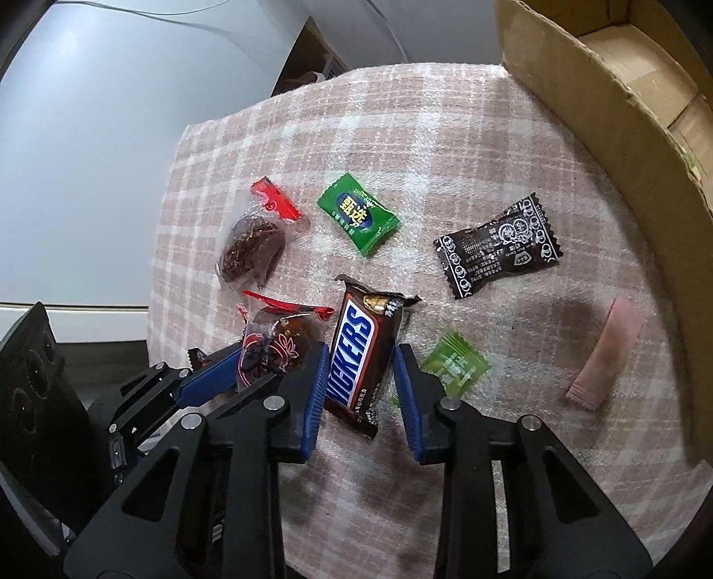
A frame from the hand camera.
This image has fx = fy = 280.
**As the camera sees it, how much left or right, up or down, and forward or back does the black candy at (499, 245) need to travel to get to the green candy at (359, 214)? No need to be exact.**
55 millimetres to the left, then 19 millimetres up, then 34 millimetres forward.

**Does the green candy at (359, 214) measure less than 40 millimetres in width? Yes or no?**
Yes.

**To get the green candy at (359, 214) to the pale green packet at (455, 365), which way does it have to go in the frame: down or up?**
Down.

